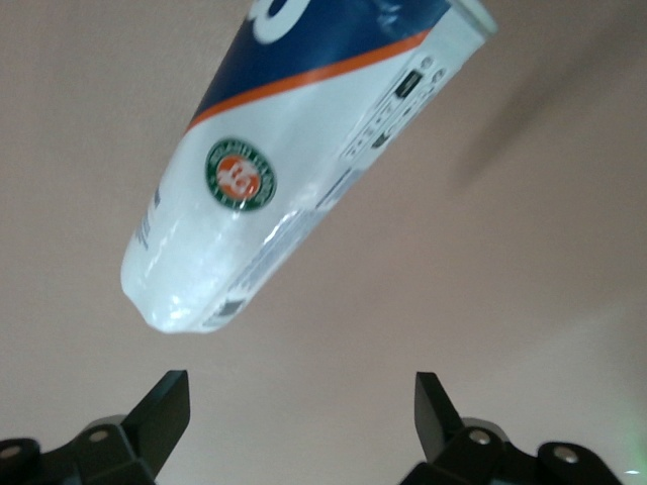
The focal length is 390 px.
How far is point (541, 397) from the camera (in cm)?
36.9
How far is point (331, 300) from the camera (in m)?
0.296
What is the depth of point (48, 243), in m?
0.272
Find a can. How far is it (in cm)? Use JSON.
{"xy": [319, 81], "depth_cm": 12.2}
